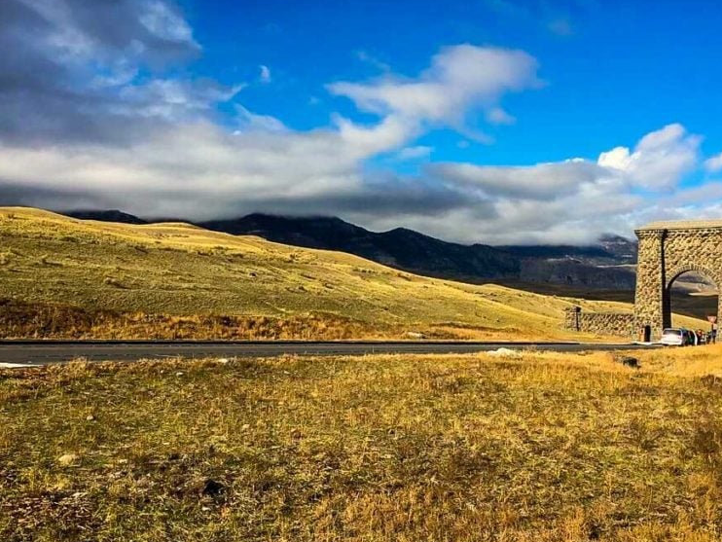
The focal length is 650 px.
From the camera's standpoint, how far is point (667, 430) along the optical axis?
1212cm

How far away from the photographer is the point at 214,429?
1189 centimetres

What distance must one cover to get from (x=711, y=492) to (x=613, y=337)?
164 ft

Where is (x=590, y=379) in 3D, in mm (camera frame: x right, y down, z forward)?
(6647, 3140, 18248)

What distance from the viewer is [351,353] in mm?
25967

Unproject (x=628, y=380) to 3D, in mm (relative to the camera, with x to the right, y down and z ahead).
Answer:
(7726, 3187, 18138)

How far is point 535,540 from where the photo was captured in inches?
272

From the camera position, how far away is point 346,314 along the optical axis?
157 ft

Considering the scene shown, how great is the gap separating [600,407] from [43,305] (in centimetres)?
2970

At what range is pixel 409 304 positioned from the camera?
193 ft

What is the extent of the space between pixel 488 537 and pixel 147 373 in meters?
12.7

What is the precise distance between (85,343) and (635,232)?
4366 centimetres

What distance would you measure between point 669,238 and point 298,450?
1863 inches

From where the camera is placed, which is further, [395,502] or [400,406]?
[400,406]

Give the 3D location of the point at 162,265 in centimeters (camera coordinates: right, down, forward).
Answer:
(-1539, -38, 5143)

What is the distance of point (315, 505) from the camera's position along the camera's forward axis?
26.5 ft

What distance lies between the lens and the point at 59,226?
193 ft

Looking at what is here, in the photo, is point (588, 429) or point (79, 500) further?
point (588, 429)

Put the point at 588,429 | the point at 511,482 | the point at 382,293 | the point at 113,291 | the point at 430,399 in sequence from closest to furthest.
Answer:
the point at 511,482, the point at 588,429, the point at 430,399, the point at 113,291, the point at 382,293

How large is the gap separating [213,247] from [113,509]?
63703mm

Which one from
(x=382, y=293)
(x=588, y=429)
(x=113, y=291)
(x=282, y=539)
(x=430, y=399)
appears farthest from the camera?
(x=382, y=293)

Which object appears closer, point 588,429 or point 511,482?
point 511,482

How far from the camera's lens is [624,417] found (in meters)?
13.3
